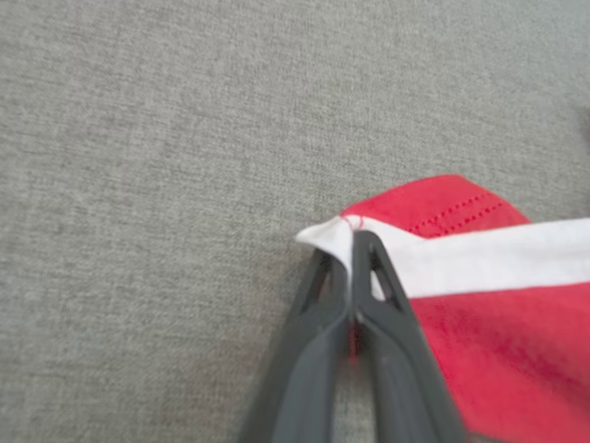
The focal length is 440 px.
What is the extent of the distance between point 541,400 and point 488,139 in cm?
9.2

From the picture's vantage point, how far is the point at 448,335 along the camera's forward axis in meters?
0.116

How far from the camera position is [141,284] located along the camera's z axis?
0.373 ft

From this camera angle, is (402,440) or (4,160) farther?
(4,160)

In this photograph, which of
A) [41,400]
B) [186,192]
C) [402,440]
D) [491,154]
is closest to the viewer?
[402,440]

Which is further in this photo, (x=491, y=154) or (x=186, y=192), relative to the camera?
(x=491, y=154)

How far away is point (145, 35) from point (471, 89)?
0.397ft

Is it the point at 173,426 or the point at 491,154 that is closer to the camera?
the point at 173,426

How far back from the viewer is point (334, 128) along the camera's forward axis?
144 mm

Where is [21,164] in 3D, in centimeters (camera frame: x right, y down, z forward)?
(-6.6, -1.4, 11.6)

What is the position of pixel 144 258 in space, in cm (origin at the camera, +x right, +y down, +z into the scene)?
(-3.6, 0.9, 11.6)

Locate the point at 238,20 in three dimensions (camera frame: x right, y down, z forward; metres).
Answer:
(-0.019, -0.069, 0.152)

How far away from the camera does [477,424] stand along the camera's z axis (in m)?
0.114

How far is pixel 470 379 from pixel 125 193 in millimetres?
102

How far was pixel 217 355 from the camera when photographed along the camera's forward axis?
0.370 ft

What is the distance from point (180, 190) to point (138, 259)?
21mm

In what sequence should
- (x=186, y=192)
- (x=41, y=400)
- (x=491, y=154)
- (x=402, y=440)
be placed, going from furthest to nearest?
(x=491, y=154)
(x=186, y=192)
(x=41, y=400)
(x=402, y=440)

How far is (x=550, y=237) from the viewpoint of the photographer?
0.119 m

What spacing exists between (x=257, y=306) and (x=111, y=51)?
3.34 inches

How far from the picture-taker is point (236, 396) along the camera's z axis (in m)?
0.111

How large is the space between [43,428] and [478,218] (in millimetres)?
118

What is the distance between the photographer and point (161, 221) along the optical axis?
12.0 cm

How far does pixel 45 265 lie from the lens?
110 mm
